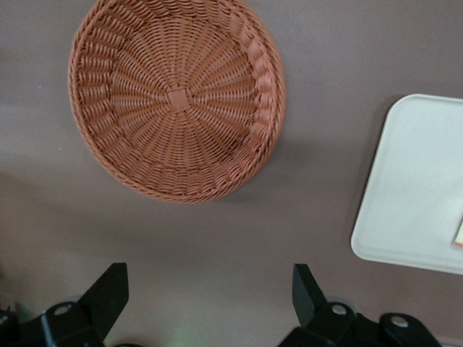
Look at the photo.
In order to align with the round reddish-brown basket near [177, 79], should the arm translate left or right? left
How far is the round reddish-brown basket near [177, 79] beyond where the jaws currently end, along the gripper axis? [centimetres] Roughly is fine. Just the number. 27
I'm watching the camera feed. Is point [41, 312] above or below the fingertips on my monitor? below
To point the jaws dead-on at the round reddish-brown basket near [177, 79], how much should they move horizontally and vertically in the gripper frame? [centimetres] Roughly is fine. 7 to the left, 15 up
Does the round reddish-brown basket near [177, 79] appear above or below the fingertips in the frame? above
